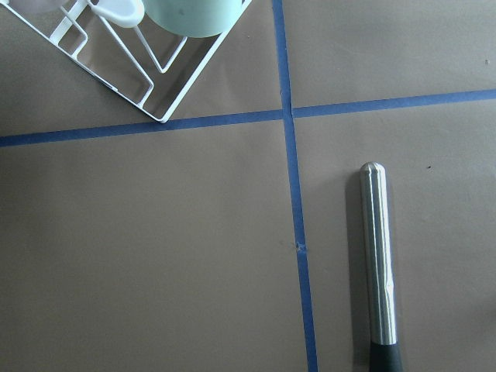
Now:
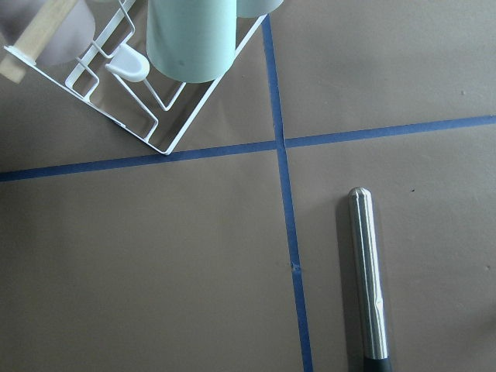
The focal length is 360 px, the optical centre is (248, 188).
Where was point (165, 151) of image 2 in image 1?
[161, 118]
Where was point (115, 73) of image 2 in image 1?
[102, 16]
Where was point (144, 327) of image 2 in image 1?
[137, 308]
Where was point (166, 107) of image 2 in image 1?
[162, 68]
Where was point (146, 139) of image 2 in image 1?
[140, 105]
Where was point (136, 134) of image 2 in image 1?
[128, 99]
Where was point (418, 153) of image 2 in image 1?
[437, 127]
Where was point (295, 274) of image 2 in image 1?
[300, 255]
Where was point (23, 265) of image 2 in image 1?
[6, 240]
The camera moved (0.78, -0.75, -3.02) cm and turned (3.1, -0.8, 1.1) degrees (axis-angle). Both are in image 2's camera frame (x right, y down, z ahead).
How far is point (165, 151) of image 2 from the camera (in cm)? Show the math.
Match in image 1: (161, 118)
Lens distortion: small
Without the rotation = (161, 118) rotated by (-3.1, 0.8, -1.1) degrees = (166, 140)
Parallax in y = 140 - 151 = -11 px
Pixels from centre = 140 - 188 = -48 px
Depth = (focal length * move down - pixels from centre * move ahead) / parallax = (360 * (-0.75) - (-48) * (-3.02)) / (-11) = (-270 - 144.96) / (-11) = -414.96 / (-11) = 37.7 cm
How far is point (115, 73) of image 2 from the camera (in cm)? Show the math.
Match in image 1: (102, 16)
Lens distortion: small
Without the rotation = (102, 16) rotated by (-3.1, 0.8, -1.1) degrees = (108, 43)
Parallax in y = 43 - 73 = -30 px
Pixels from centre = 43 - 188 = -145 px
Depth = (focal length * move down - pixels from centre * move ahead) / parallax = (360 * (-0.75) - (-145) * (-3.02)) / (-30) = (-270 - 437.9) / (-30) = -707.9 / (-30) = 23.6 cm
